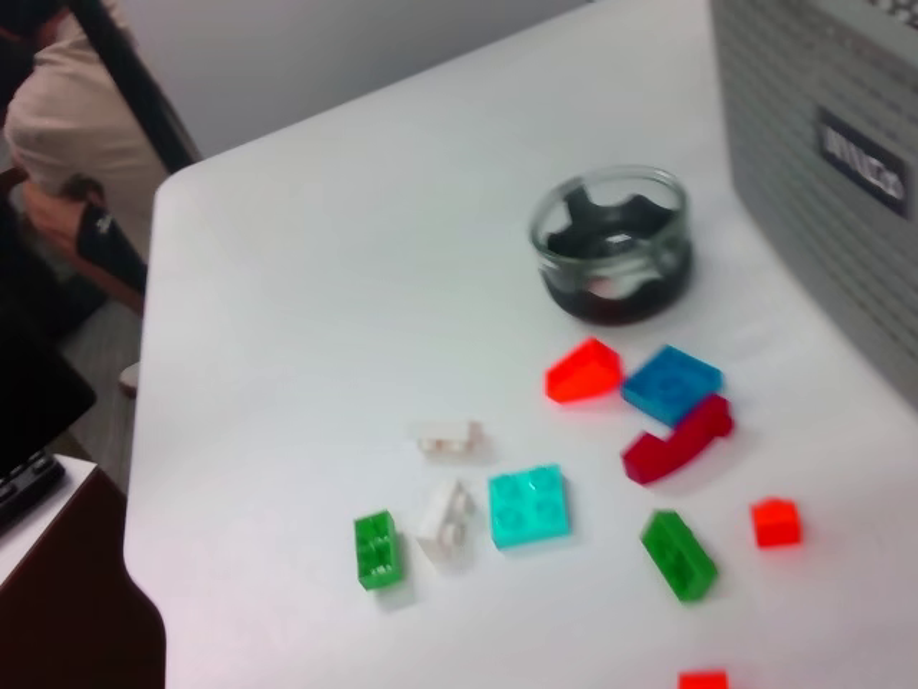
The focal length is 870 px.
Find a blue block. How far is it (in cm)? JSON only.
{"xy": [674, 381], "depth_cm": 38.3}
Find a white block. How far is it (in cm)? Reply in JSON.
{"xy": [441, 534], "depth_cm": 35.8}
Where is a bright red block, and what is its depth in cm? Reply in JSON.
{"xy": [776, 520], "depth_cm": 31.7}
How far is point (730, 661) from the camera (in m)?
0.301
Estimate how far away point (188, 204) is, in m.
0.669
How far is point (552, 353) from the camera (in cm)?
43.4
